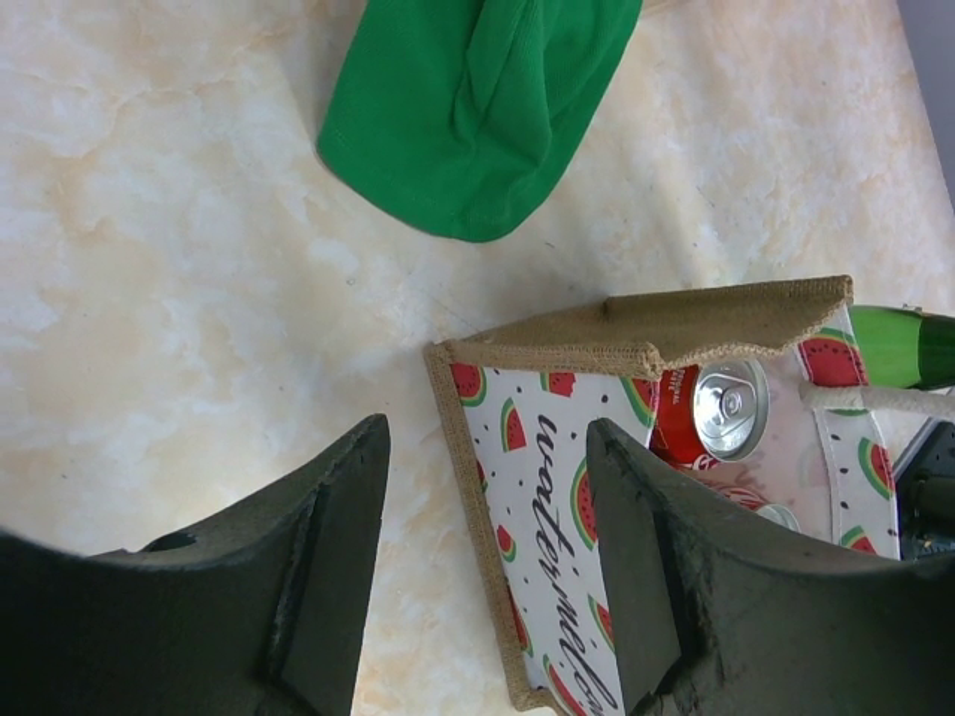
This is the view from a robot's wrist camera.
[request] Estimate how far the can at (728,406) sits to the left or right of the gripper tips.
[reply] For the can at (728,406): 0.109 m to the right.
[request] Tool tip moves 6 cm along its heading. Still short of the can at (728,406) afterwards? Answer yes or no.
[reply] yes
